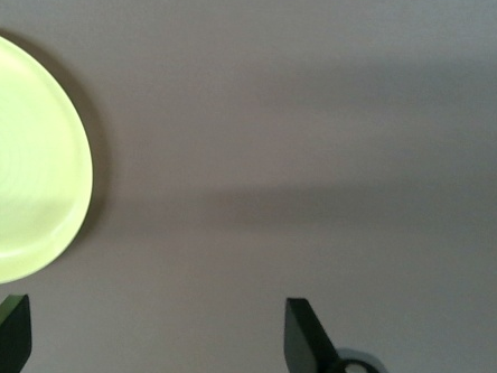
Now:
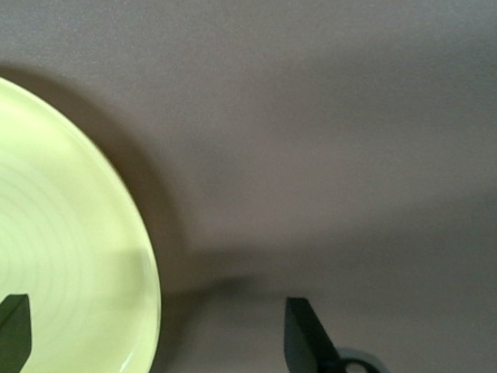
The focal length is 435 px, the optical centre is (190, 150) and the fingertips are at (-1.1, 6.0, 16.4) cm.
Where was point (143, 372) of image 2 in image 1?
[71, 236]
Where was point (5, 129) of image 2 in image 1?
[1, 71]
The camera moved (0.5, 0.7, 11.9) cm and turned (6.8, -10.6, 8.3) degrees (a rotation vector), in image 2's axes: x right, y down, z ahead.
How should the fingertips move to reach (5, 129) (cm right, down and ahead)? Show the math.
Match in image 1: (1, 71)
Lens distortion: small
With the camera's turn undone = (1, 71) rotated by (-6.8, 10.6, -8.3) degrees = (87, 147)
Parallax in x = 87 - 5 = 82 px
Pixels from centre = 87 - 190 = -103 px
Depth = (focal length * move right - pixels from centre * move ahead) / parallax = (435 * 0.5 - (-103) * 11.9) / 82 = (217.5 - (-1225.7)) / 82 = 1443.2 / 82 = 17.6 cm
Right of the camera = (x - centre x) * depth / focal length = (5 - 190) * 17.6 / 435 = -7.5 cm
Down from the camera = (y - centre y) * depth / focal length = (129 - 150) * 17.6 / 435 = -0.8 cm
From the fingertips = (right, down, depth) - fingertips = (-7.5, -0.8, 17.6) - (-1.1, 6.0, 16.4) = (-6.4, -6.8, 1.2) cm
Between the fingers? no
